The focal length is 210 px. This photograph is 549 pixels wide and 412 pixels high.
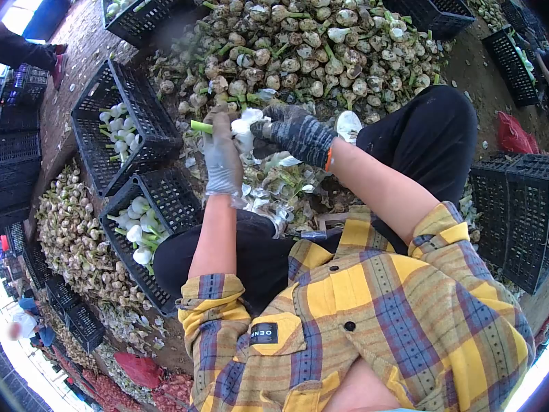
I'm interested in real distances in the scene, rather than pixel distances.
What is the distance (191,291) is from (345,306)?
0.210 m

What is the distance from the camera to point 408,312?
0.162m

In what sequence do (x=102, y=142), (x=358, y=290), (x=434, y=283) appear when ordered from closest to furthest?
(x=434, y=283), (x=358, y=290), (x=102, y=142)

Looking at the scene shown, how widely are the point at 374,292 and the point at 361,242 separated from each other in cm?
13.8

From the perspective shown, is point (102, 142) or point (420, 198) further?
point (102, 142)

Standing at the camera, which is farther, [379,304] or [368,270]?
[368,270]

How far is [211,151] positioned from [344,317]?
10.70 inches

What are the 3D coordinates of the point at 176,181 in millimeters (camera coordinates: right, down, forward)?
(-339, -83, 674)

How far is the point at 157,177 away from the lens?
0.596 metres

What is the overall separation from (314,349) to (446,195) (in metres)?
0.334

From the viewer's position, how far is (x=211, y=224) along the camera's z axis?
29.5 cm

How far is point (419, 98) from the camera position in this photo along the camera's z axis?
0.270 m

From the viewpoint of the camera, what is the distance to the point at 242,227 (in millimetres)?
527

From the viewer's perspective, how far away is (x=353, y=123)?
588 millimetres

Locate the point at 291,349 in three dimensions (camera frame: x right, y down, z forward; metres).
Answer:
(0.020, 0.157, 0.194)

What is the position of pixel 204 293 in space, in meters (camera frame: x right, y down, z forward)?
(-0.098, 0.123, 0.268)

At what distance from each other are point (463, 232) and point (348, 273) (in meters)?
0.170

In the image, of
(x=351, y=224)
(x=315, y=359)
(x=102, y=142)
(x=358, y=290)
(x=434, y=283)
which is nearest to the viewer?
(x=434, y=283)

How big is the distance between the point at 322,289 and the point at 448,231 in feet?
0.590

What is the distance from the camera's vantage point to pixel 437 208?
0.702ft

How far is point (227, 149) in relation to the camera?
27.9 centimetres

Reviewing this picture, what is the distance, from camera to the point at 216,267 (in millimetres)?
287

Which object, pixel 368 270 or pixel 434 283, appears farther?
pixel 368 270
